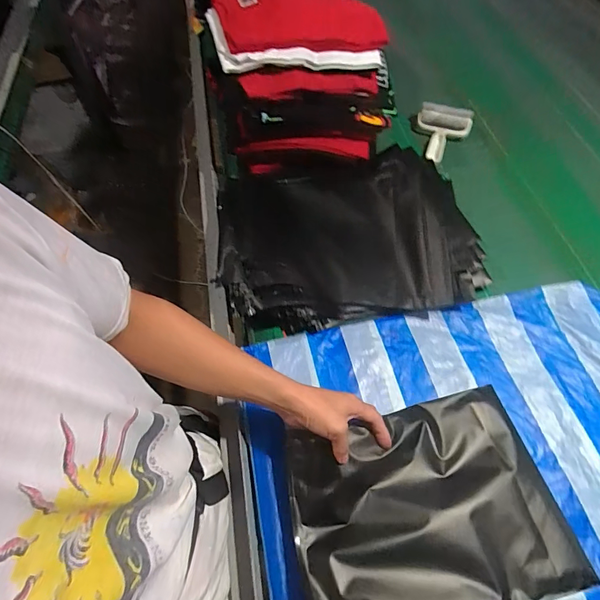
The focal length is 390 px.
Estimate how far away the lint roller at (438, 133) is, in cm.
88.0
